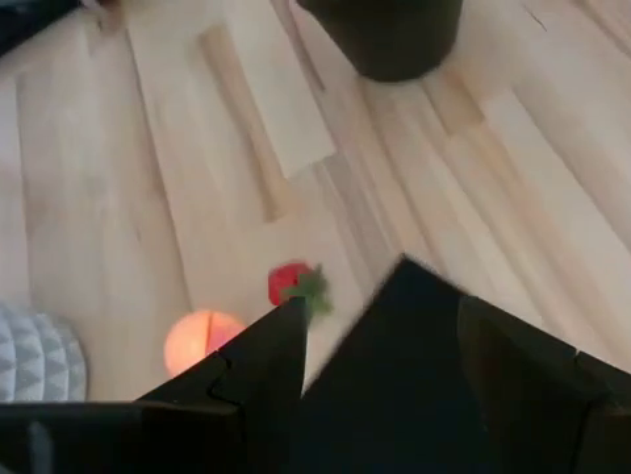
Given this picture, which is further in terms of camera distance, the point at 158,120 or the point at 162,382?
the point at 158,120

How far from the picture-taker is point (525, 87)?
0.265m

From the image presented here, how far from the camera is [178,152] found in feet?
1.164

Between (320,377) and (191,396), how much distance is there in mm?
205

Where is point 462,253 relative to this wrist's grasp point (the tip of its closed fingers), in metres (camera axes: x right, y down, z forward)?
(0.068, -0.009, 0.140)

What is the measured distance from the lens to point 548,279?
0.226m

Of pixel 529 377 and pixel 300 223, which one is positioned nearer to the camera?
pixel 529 377

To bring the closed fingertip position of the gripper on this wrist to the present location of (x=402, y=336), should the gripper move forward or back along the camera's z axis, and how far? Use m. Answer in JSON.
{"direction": "forward", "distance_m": 0.134}

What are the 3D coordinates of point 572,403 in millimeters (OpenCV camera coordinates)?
(38, 25, 60)

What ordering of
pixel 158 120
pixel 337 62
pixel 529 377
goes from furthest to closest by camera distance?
pixel 158 120
pixel 337 62
pixel 529 377

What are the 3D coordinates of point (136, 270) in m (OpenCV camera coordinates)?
(-0.134, 0.025, 0.333)

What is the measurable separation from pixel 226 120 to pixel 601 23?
0.271 meters

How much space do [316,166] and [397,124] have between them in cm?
6.3

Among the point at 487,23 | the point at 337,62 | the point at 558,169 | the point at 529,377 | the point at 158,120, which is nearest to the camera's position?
the point at 529,377

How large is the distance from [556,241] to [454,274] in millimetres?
60

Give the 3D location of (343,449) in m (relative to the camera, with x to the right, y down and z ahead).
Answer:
(0.016, 0.118, 0.236)

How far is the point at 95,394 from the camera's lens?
1.022ft

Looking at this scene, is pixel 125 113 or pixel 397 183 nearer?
pixel 397 183

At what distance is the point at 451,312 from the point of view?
0.774 feet

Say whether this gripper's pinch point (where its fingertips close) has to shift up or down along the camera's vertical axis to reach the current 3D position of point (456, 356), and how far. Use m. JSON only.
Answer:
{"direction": "down", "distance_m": 0.046}

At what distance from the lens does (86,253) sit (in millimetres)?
357

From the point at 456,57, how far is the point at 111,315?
0.311 metres

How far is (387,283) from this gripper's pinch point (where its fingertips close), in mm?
149

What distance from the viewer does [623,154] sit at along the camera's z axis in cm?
23.1

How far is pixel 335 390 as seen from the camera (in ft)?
0.813

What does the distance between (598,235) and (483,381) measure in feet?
0.602

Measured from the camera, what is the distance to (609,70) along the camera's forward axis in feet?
0.814
